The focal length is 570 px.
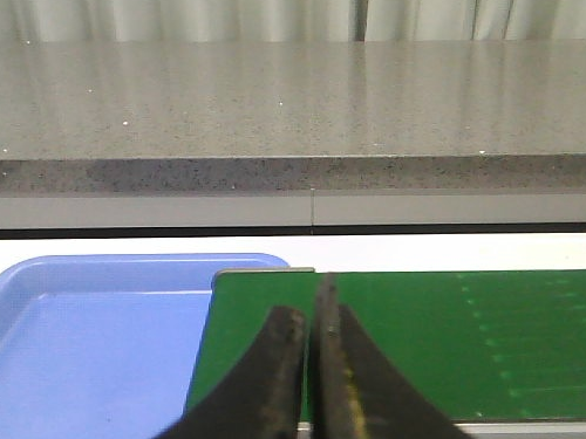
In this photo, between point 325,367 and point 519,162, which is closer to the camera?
point 325,367

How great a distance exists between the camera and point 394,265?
58.0cm

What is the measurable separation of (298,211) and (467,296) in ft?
0.824

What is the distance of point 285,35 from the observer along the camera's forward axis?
43.27 inches

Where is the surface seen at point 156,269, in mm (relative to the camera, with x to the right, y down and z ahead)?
(-127, 47, 543)

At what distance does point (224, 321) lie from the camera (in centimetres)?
40.1

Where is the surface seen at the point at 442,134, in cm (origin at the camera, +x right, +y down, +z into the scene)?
(16.8, -9.6, 63.9)

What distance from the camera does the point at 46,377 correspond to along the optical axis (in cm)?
45.3

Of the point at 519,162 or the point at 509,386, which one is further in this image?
the point at 519,162

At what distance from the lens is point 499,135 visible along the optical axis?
0.628 metres

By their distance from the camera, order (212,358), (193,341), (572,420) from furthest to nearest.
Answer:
(193,341) → (212,358) → (572,420)

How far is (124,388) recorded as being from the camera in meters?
0.439

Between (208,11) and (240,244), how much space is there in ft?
2.059

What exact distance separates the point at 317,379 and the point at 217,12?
1078mm

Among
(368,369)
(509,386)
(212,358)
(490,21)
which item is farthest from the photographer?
(490,21)

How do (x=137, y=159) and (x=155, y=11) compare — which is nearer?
(x=137, y=159)

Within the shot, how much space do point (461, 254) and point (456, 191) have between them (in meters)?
0.067

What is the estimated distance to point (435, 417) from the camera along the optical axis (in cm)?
7.4

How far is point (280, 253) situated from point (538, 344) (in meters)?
0.300

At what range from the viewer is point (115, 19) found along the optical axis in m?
1.098

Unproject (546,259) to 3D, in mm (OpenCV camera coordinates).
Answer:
(257, 40, 578)

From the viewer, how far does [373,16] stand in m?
1.070

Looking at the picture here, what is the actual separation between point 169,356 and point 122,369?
0.036 metres
